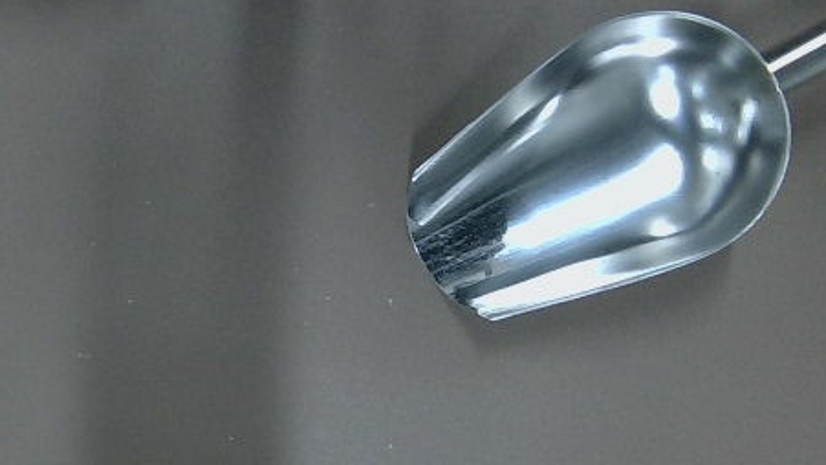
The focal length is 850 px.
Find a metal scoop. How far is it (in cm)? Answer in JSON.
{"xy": [638, 151], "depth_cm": 33.4}
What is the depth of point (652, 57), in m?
0.326
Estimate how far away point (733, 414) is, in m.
0.355
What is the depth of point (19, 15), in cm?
37.2
